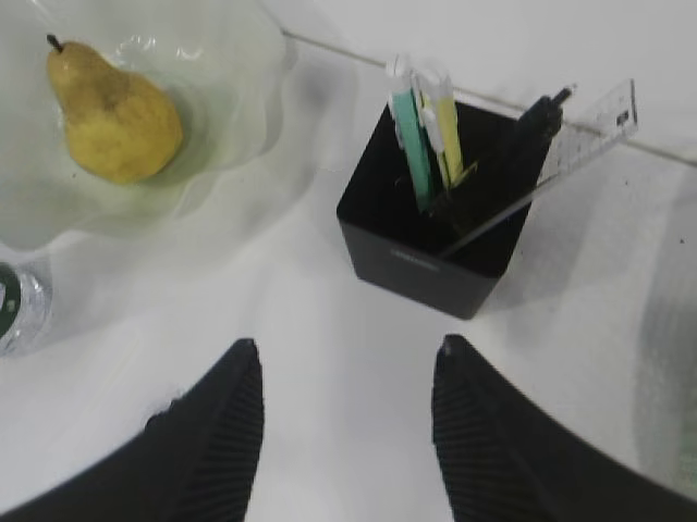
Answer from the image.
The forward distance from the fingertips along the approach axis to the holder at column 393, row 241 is 9.9 cm.
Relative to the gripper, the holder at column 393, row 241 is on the right.
